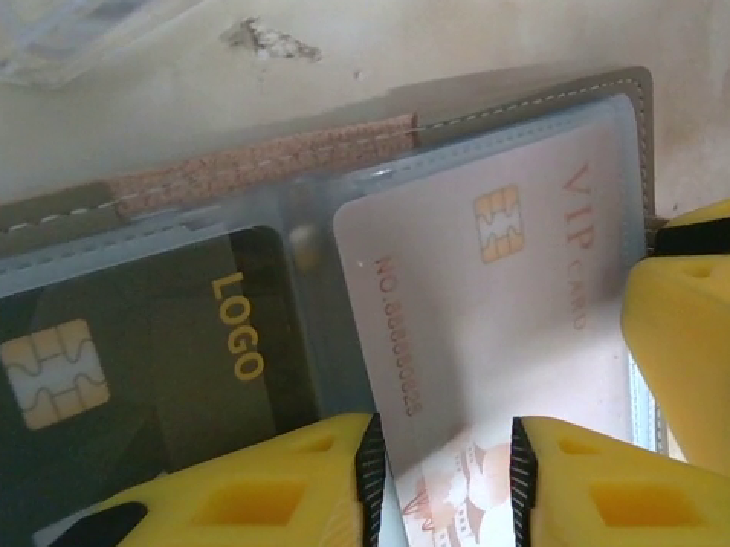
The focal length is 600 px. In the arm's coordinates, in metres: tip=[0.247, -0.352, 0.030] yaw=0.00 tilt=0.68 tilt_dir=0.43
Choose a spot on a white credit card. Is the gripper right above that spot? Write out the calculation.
White credit card: at (486, 265)
Going straight down, the gripper lands at: (429, 429)
Error right in the image ≈ 0.011 m
Error up in the image ≈ 0.026 m
Image right, in the arm's axes = (cos(yaw), sin(yaw)) = (cos(0.00), sin(0.00)) = (1.000, 0.000)
Image up, in the arm's axes = (-sin(yaw), cos(yaw)) = (0.000, 1.000)
Move = error right * image right + error up * image up = 0.011 * (1.000, 0.000) + 0.026 * (0.000, 1.000) = (0.011, 0.026) m
Goal = tip + move = (0.247, -0.352) + (0.011, 0.026) = (0.258, -0.326) m
Length of the move = sqrt(0.011^2 + 0.026^2) = 0.028 m
Lined up (within 0.02 m)? 0.028 >= 0.02, so no
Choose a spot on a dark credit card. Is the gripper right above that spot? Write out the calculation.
Dark credit card: at (112, 378)
Going straight down, the gripper lands at: (429, 429)
Error right in the image ≈ -0.044 m
Error up in the image ≈ 0.020 m
Image right, in the arm's axes = (cos(yaw), sin(yaw)) = (cos(0.00), sin(0.00)) = (1.000, 0.000)
Image up, in the arm's axes = (-sin(yaw), cos(yaw)) = (0.000, 1.000)
Move = error right * image right + error up * image up = -0.044 * (1.000, 0.000) + 0.020 * (0.000, 1.000) = (-0.044, 0.020) m
Goal = tip + move = (0.247, -0.352) + (-0.044, 0.020) = (0.203, -0.332) m
Length of the move = sqrt((-0.044)^2 + 0.020^2) = 0.048 m
Lined up (within 0.02 m)? 0.048 >= 0.02, so no
